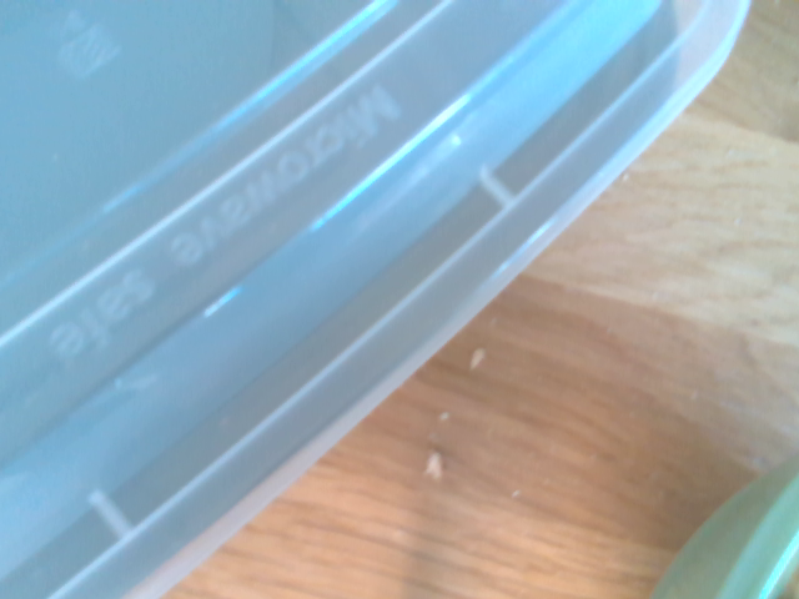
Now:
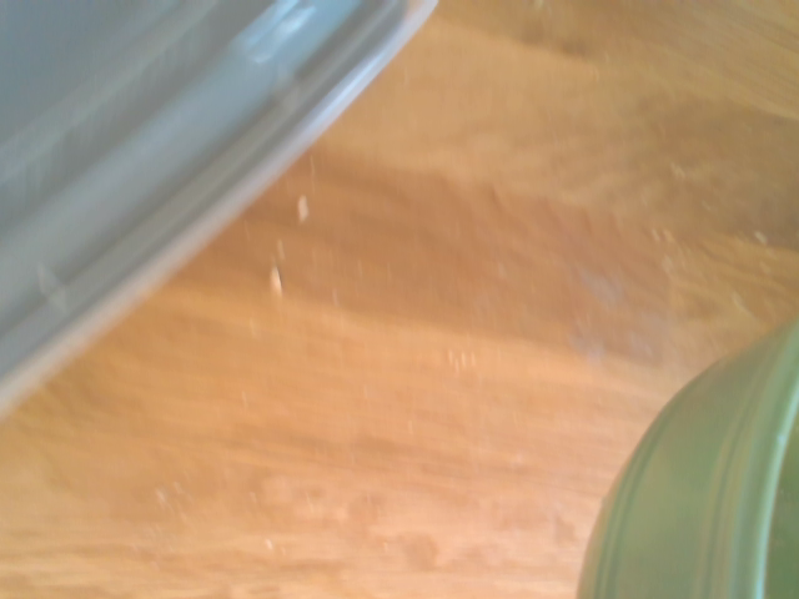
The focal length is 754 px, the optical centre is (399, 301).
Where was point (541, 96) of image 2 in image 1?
out of view
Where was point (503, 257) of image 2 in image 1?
[760, 438]
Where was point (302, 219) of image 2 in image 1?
[474, 365]
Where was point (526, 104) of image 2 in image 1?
[788, 217]
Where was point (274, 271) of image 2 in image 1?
[430, 445]
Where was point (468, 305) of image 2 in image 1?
[710, 508]
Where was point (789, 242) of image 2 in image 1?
out of view
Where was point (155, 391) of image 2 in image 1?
out of view
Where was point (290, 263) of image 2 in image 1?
[453, 434]
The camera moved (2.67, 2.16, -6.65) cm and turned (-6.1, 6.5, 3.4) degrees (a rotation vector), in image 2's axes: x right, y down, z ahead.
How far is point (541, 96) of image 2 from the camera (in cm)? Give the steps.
Match in image 1: out of view, so can't triangulate
Depth ≈ 25.3 cm
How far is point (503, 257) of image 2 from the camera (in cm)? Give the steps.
Match in image 1: (760, 438)
Lens distortion: small
Without the rotation = (760, 438) rotated by (6.1, -6.5, -3.4) degrees = (661, 334)
Parallax in x = 661 − 503 = 158 px
Pixels from centre = 661 − 399 = 262 px
Depth = (focal length × move right − pixels from centre × move ahead) / parallax = (754 × 2.67 − 262 × (-6.65)) / 158 = (2013.18 − (-1742.3)) / 158 = 3755.48 / 158 = 23.8 cm
